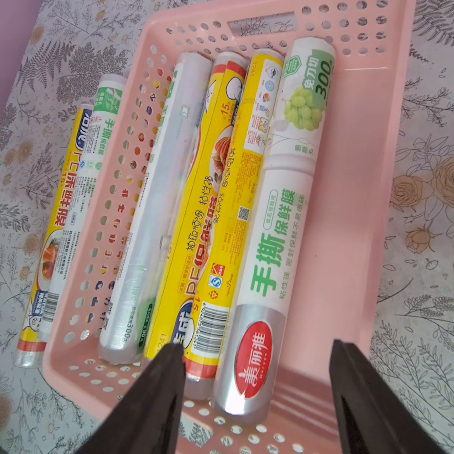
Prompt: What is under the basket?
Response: A floral-patterned surface

Prompt: Must the jaws be moved left so they line up with the white roll at (276, 236)? Format: JSON
Response: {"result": false}

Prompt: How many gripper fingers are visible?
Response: Two

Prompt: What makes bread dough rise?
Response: Yeast

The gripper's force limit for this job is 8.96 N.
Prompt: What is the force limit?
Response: The force limit is 8.96 N.

Prompt: Is the basket at (351, 197) to the gripper's left or to its right? Format: JSON
Response: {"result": "right"}

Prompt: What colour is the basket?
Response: Pink

Prompt: How far must you still advance to be level with the basket at (351, 197), in inches? Format: JSON
Response: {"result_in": 6.8}

